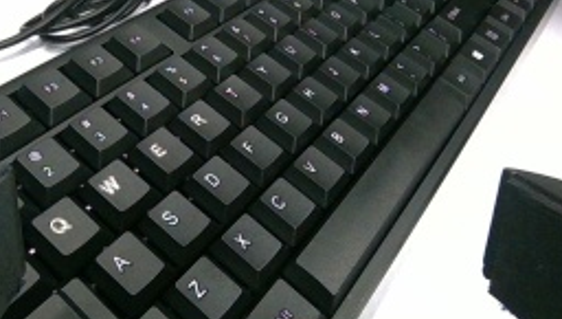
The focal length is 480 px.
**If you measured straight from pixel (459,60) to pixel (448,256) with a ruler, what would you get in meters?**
0.094 meters.

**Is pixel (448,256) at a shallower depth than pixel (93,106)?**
No.

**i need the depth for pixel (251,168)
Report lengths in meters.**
0.152 meters.

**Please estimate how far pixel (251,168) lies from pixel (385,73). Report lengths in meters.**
0.082 meters.

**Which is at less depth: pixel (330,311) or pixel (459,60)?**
Pixel (330,311).

